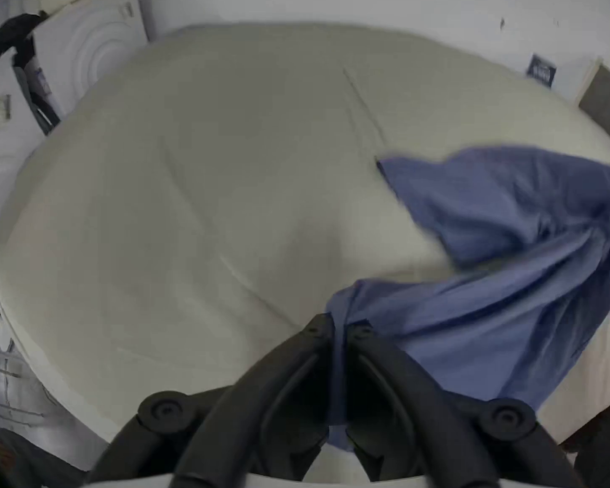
Question: Is the camera closer to the surface at (190,238) than to the surface at (413,17)?
Answer: Yes

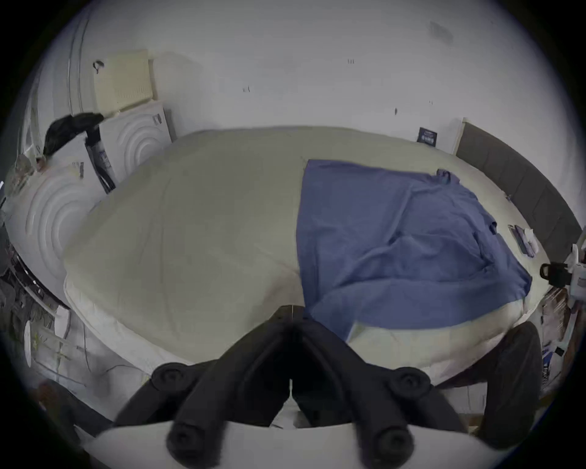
Question: Is the camera closer to the surface at (167,167) than to the surface at (347,225)?
Answer: No

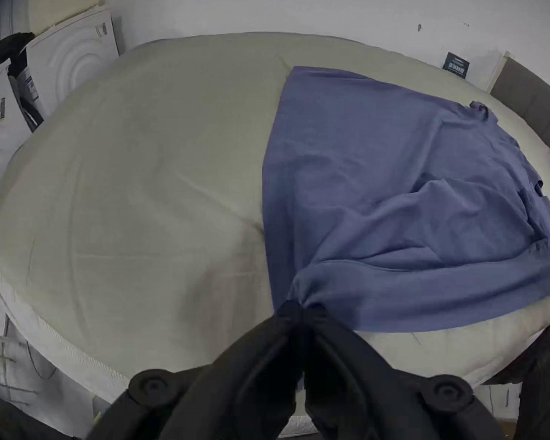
Question: Is the camera closer to the surface at (249,78) than to the surface at (181,148)?
Answer: No

